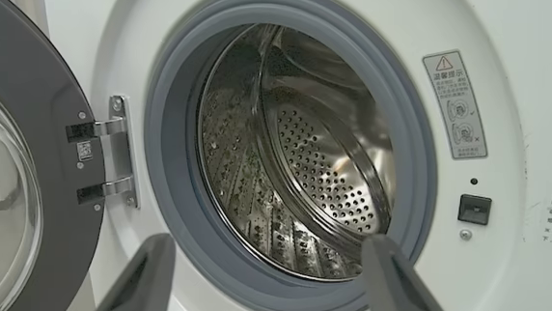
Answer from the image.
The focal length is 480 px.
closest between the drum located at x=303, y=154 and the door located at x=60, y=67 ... The door
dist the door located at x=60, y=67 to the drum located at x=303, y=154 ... 363 mm
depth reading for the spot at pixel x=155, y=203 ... 572 mm
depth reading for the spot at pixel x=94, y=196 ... 551 mm
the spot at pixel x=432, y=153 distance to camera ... 384 mm
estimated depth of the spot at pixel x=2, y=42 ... 457 mm
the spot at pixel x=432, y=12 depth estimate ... 359 mm
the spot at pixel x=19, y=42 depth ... 468 mm
